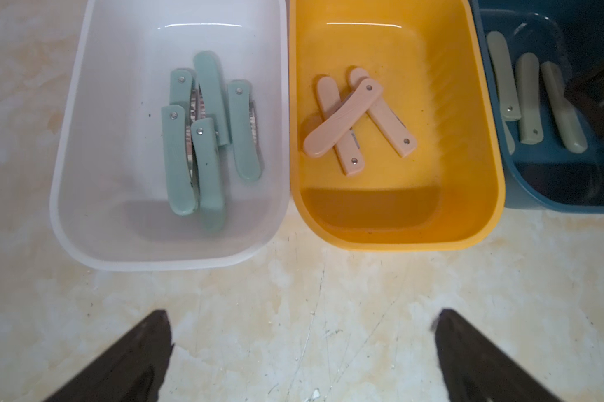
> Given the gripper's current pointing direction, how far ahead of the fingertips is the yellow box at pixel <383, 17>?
11 inches
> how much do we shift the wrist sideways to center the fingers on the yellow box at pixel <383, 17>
right: 4 inches
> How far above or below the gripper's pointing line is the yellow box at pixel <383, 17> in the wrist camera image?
up: 4 inches
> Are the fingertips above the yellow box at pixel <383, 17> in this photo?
no
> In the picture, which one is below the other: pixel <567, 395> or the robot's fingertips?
pixel <567, 395>
